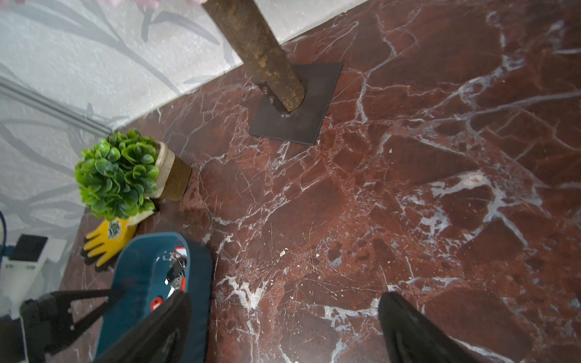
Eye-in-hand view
Comparing the box located at (138,270) and the spot at (50,217), the more distant object is the spot at (50,217).
The camera is separated from the spot at (66,190) by 0.658m.
The camera sees the spot at (126,138) at a depth of 0.361m.
By my estimate, the spot at (105,134) is 0.755m from the camera.
The camera is separated from the spot at (455,26) by 0.275m.
